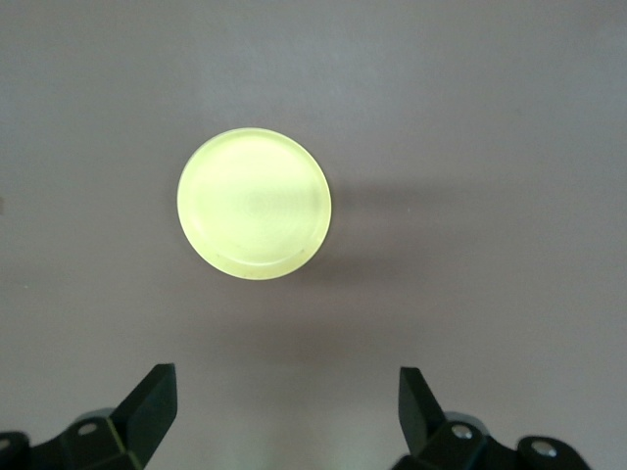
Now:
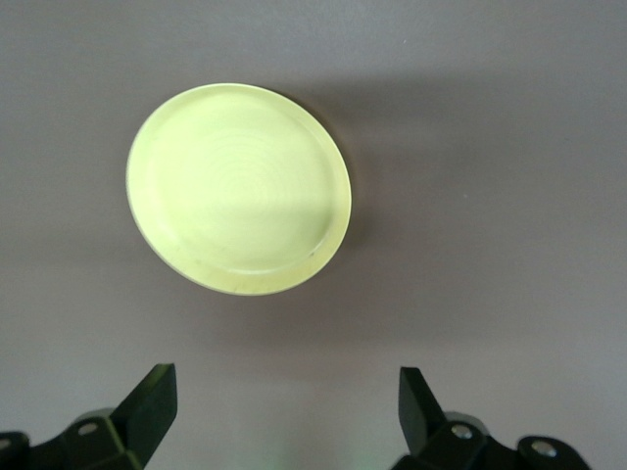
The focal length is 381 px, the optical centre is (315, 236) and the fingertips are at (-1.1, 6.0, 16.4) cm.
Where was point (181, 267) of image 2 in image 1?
[206, 257]
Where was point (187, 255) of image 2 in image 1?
[211, 249]
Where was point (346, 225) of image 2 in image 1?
[327, 229]
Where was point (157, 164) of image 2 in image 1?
[199, 181]
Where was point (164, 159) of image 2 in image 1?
[204, 178]
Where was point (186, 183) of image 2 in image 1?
[217, 196]
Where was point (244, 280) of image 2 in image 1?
[252, 269]
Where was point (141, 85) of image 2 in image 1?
[195, 129]
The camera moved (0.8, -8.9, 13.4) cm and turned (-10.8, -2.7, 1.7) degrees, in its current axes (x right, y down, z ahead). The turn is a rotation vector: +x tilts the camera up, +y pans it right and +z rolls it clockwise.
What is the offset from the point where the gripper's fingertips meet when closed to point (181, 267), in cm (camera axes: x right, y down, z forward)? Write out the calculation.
Match in image 1: (206, 257)
Lens distortion: small
Without the rotation = (206, 257) rotated by (10.8, 2.7, -1.7) degrees = (224, 188)
Shift in y = 188 - 267 = -79 px
Pixels from centre = 188 - 236 = -48 px
Depth = (focal length * move down - pixels from centre * move ahead) / shift = (381 * (-8.9) - (-48) * 13.4) / (-79) = (-3390.9 - (-643.2)) / (-79) = -2747.7 / (-79) = 34.8 cm
Right of the camera = (x - centre x) * depth / focal length = (181 - 315) * 34.8 / 381 = -12.2 cm
Down from the camera = (y - centre y) * depth / focal length = (267 - 236) * 34.8 / 381 = 2.8 cm
From the fingertips = (right, down, depth) - fingertips = (-12.2, 2.8, 34.8) - (-1.1, 6.0, 16.4) = (-11.1, -3.2, 18.4) cm
Between the fingers? no
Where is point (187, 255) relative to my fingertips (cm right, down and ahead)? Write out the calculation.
Match in image 1: (211, 249)
Lens distortion: small
Without the rotation = (211, 249) rotated by (10.8, 2.7, -1.7) degrees = (228, 180)
Shift in y = 180 - 255 = -75 px
Pixels from centre = 180 - 236 = -56 px
Depth = (focal length * move down - pixels from centre * move ahead) / shift = (381 * (-8.9) - (-56) * 13.4) / (-75) = (-3390.9 - (-750.4)) / (-75) = -2640.5 / (-75) = 35.2 cm
Right of the camera = (x - centre x) * depth / focal length = (187 - 315) * 35.2 / 381 = -11.8 cm
Down from the camera = (y - centre y) * depth / focal length = (255 - 236) * 35.2 / 381 = 1.8 cm
From the fingertips = (right, down, depth) - fingertips = (-11.8, 1.8, 35.2) - (-1.1, 6.0, 16.4) = (-10.7, -4.2, 18.8) cm
Between the fingers? no
